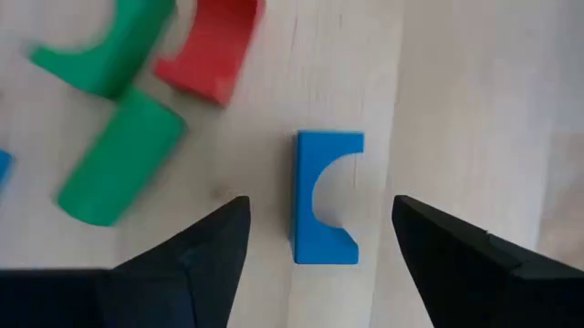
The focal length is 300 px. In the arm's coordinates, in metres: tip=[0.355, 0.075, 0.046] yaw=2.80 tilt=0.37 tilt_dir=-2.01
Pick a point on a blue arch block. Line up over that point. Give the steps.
Blue arch block: at (305, 197)
Going straight down, the gripper lands at: (313, 205)
Error right in the image ≈ -0.004 m
Error up in the image ≈ 0.004 m
Image right, in the arm's axes = (cos(yaw), sin(yaw)) = (cos(2.80), sin(2.80)) = (-0.942, 0.335)
Image up, in the arm's axes = (-sin(yaw), cos(yaw)) = (-0.335, -0.942)
Move = error right × image right + error up × image up = -0.004 × (-0.942, 0.335) + 0.004 × (-0.335, -0.942) = (0.002, -0.005) m
New position = tip + move = (0.355, 0.075) + (0.002, -0.005) = (0.357, 0.070) m
Length of the move = √(0.002² + (-0.005)²) = 0.005 m
Lined up before moving (within 0.02 m)? 0.005 < 0.02, so yes
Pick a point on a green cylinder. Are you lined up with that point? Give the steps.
Green cylinder: at (119, 169)
Going straight down, the gripper lands at: (313, 205)
Error right in the image ≈ -0.083 m
Error up in the image ≈ 0.016 m
Image right, in the arm's axes = (cos(yaw), sin(yaw)) = (cos(2.80), sin(2.80)) = (-0.942, 0.335)
Image up, in the arm's axes = (-sin(yaw), cos(yaw)) = (-0.335, -0.942)
Move = error right × image right + error up × image up = -0.083 × (-0.942, 0.335) + 0.016 × (-0.335, -0.942) = (0.073, -0.043) m
New position = tip + move = (0.355, 0.075) + (0.073, -0.043) = (0.428, 0.032) m
Length of the move = √(0.073² + (-0.043)²) = 0.085 m
Lined up (within 0.02 m)? 0.085 ≥ 0.02, so no
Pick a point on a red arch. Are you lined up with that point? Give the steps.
Red arch: at (212, 50)
Going straight down, the gripper lands at: (313, 205)
Error right in the image ≈ -0.046 m
Error up in the image ≈ 0.071 m
Image right, in the arm's axes = (cos(yaw), sin(yaw)) = (cos(2.80), sin(2.80)) = (-0.942, 0.335)
Image up, in the arm's axes = (-sin(yaw), cos(yaw)) = (-0.335, -0.942)
Move = error right × image right + error up × image up = -0.046 × (-0.942, 0.335) + 0.071 × (-0.335, -0.942) = (0.020, -0.082) m
New position = tip + move = (0.355, 0.075) + (0.020, -0.082) = (0.375, -0.007) m
Length of the move = √(0.020² + (-0.082)²) = 0.084 m
Lined up (within 0.02 m)? 0.084 ≥ 0.02, so no
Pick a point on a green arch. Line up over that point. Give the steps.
Green arch: at (100, 50)
Going straight down, the gripper lands at: (313, 205)
Error right in the image ≈ -0.089 m
Error up in the image ≈ 0.065 m
Image right, in the arm's axes = (cos(yaw), sin(yaw)) = (cos(2.80), sin(2.80)) = (-0.942, 0.335)
Image up, in the arm's axes = (-sin(yaw), cos(yaw)) = (-0.335, -0.942)
Move = error right × image right + error up × image up = -0.089 × (-0.942, 0.335) + 0.065 × (-0.335, -0.942) = (0.062, -0.091) m
New position = tip + move = (0.355, 0.075) + (0.062, -0.091) = (0.417, -0.016) m
Length of the move = √(0.062² + (-0.091)²) = 0.110 m
Lined up before moving (within 0.02 m)? 0.110 ≥ 0.02, so no
